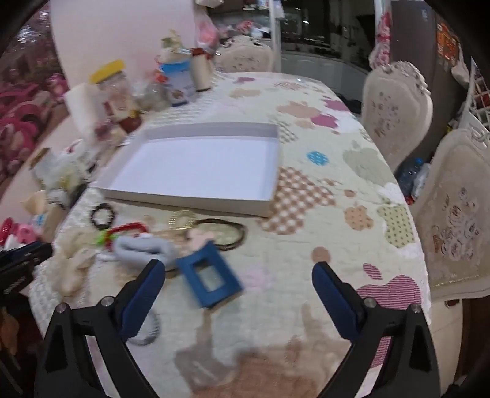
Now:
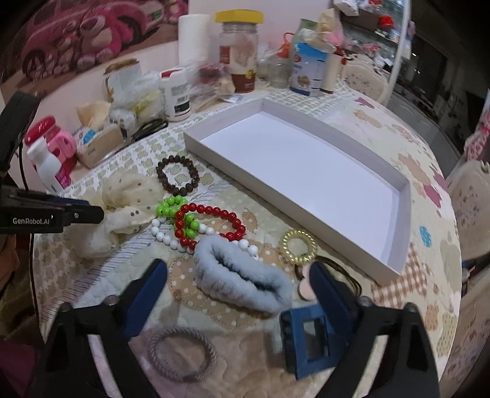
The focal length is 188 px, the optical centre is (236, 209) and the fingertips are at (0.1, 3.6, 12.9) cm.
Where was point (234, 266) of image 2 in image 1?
[132, 247]
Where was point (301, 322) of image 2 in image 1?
[189, 265]
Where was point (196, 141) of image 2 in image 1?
[105, 189]
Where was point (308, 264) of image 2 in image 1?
[193, 229]
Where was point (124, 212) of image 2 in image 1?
[78, 254]
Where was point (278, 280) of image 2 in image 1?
[158, 243]
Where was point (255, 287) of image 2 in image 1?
[148, 253]
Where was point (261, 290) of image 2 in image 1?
[152, 254]
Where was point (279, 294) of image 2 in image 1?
[163, 252]
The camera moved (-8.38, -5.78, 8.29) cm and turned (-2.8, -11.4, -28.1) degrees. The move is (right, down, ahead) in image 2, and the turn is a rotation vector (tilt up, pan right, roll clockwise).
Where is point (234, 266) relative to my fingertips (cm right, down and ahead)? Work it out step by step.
In image 1: (132, 247)
Lens distortion: large, but it mostly cancels out here
Corrected for the turn = (132, 247) rotated by (2.8, 11.4, 28.1) degrees = (173, 195)
Shift in y = 195 - 266 = -71 px
Pixels from centre = 195 - 209 = -14 px
Depth = (focal length · move down - pixels from centre · move ahead) / shift = (188 · (-5.78) - (-14) · 8.29) / (-71) = (-1086.64 - (-116.06)) / (-71) = -970.58 / (-71) = 13.7 cm
Right of the camera ≈ -0.1 cm
Down from the camera ≈ 4.3 cm
Offset = (right, down, depth) - fingertips = (-0.1, 4.3, 13.7) - (0.1, 3.6, 12.9) = (-0.2, 0.7, 0.8) cm
Between the fingers? maybe
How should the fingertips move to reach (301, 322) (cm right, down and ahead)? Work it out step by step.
In image 1: (189, 265)
Lens distortion: too large to triangulate
Depth by eye ≈ 12.0 cm
Right of the camera ≈ 5.1 cm
Down from the camera ≈ 8.8 cm
Offset = (right, down, depth) - fingertips = (5.1, 8.8, 12.0) - (0.1, 3.6, 12.9) = (5.0, 5.2, -0.9) cm
Between the fingers? no
